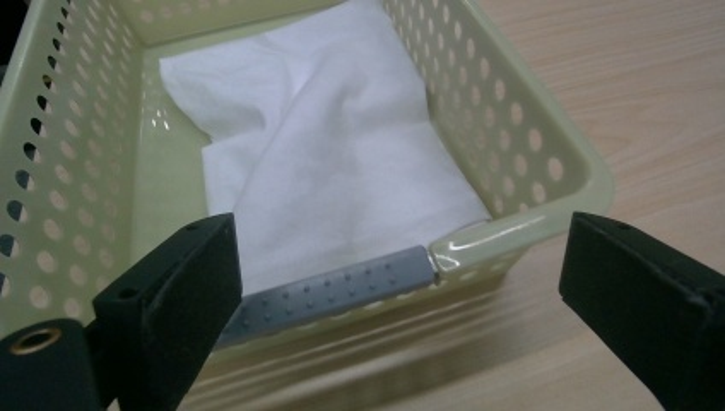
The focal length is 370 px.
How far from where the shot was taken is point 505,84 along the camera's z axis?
156mm

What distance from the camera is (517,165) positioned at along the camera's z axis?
16.1 centimetres

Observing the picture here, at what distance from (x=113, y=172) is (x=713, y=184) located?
0.34m

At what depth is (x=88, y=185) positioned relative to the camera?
0.18m

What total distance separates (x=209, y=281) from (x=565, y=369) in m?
0.16

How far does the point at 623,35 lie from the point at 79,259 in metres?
0.38

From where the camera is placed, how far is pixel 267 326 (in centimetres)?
10.0

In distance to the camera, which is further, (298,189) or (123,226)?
(123,226)

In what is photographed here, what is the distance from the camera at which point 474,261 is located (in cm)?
10.7

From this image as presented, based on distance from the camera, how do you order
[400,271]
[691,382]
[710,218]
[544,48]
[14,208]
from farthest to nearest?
[544,48] → [710,218] → [14,208] → [400,271] → [691,382]

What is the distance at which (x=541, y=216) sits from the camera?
113 mm

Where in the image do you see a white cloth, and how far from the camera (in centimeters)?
[334,161], 19.4 centimeters

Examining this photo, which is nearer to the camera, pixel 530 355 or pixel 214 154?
pixel 530 355

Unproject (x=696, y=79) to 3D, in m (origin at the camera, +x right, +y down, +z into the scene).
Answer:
(0.229, -0.086, 0.253)

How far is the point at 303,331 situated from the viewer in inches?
6.61

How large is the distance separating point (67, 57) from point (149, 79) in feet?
0.27

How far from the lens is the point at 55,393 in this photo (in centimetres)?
4.9

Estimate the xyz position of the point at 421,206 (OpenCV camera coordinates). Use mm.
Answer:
(30, 0, 192)
